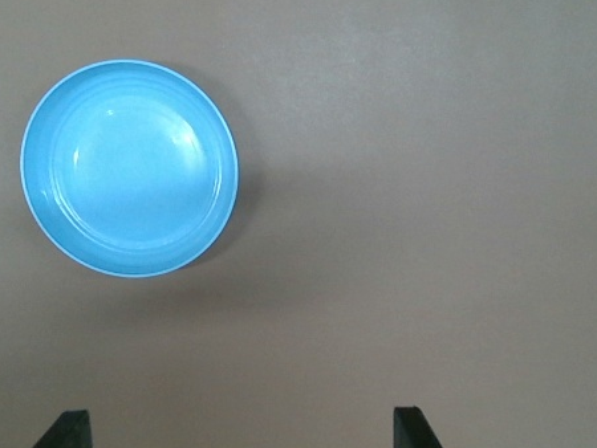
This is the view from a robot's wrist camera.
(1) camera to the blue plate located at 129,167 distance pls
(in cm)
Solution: 47.7 centimetres.
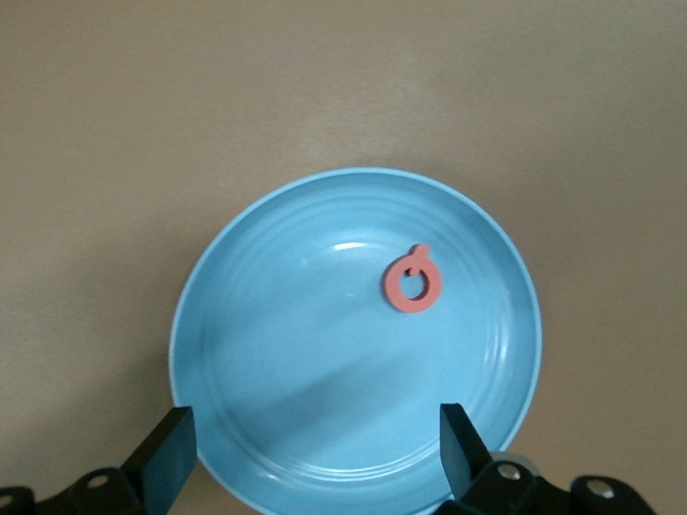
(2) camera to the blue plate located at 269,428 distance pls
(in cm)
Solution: 23.2 centimetres.
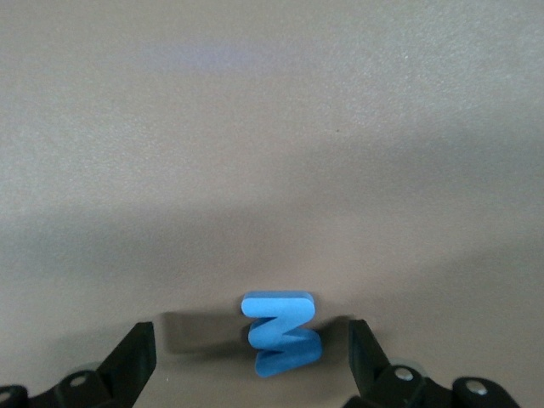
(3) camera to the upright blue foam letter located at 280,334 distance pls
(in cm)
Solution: 14.5 centimetres.
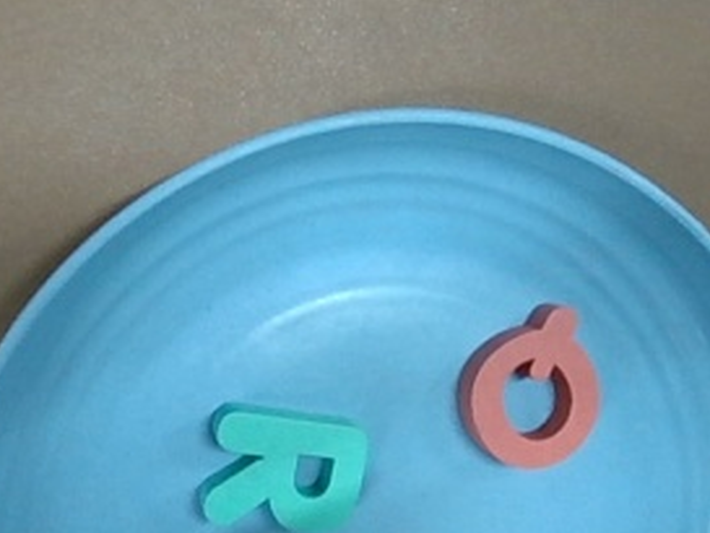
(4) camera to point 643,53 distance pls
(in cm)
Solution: 24.8 centimetres.
